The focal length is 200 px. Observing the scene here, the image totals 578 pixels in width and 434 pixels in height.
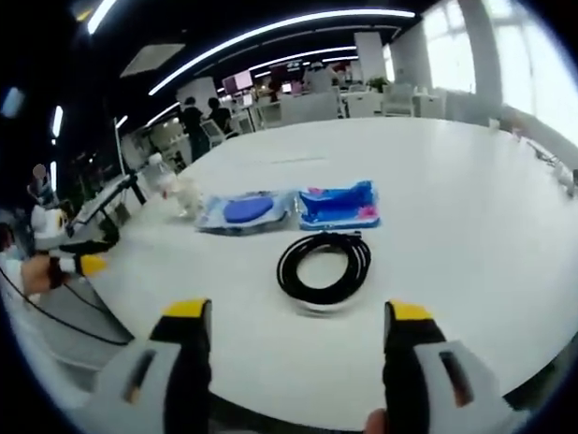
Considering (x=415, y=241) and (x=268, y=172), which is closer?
(x=415, y=241)

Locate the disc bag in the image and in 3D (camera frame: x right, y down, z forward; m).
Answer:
[242,210], at (-0.092, -0.012, 0.382)

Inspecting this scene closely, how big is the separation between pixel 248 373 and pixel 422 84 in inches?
192.23

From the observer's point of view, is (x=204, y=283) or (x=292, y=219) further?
(x=292, y=219)

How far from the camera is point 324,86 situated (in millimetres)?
2266

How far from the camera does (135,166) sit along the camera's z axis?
378.3 centimetres

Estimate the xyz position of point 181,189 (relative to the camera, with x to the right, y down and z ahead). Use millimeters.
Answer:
(-262, -67, 425)

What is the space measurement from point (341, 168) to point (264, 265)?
314mm

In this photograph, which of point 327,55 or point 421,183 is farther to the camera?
point 327,55

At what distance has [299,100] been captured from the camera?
129.1 cm

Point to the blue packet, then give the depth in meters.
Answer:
(338, 205), 0.320 meters

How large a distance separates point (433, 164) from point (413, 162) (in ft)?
0.186

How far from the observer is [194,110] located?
2.919 meters

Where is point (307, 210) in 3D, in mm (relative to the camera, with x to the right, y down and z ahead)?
(31, -10, 331)

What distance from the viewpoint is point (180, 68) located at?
307.7 cm

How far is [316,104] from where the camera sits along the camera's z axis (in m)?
1.261

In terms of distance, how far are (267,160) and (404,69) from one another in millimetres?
5022

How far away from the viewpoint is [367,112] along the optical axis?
8.450 feet

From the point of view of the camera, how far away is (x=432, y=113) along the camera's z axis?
6.776 ft

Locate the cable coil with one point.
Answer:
(325, 267)
